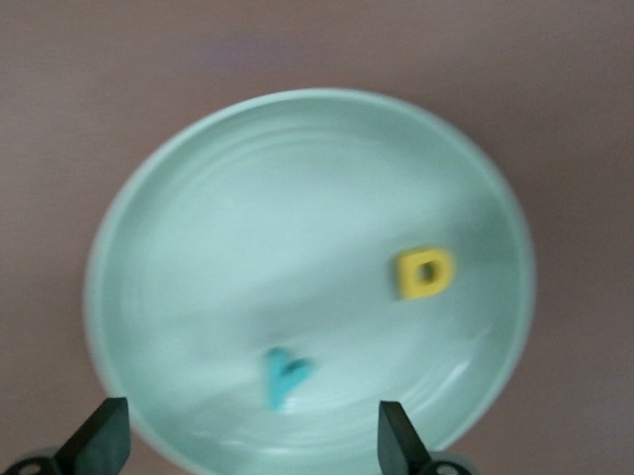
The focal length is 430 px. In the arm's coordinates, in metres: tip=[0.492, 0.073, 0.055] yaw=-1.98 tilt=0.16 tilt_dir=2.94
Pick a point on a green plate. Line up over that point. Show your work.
Green plate: pixel (254, 324)
Where the gripper would land: (259, 344)
Gap right in the picture ~ -0.003 m
Gap up in the picture ~ 0.011 m
Picture right, in the arm's axes = (cos(yaw), sin(yaw)) = (cos(-1.98), sin(-1.98)) = (-0.398, -0.917)
Picture up, in the arm's axes = (-sin(yaw), cos(yaw)) = (0.917, -0.398)
Move = gap right * picture right + gap up * picture up = -0.003 * (-0.398, -0.917) + 0.011 * (0.917, -0.398) = (0.011, -0.002) m
Target = tip + move = (0.492, 0.073) + (0.011, -0.002) = (0.503, 0.071) m
Length of the move = sqrt(0.011**2 + (-0.002)**2) = 0.011 m
Lined up before the move (within 0.02 m)? 0.011 < 0.02, so yes
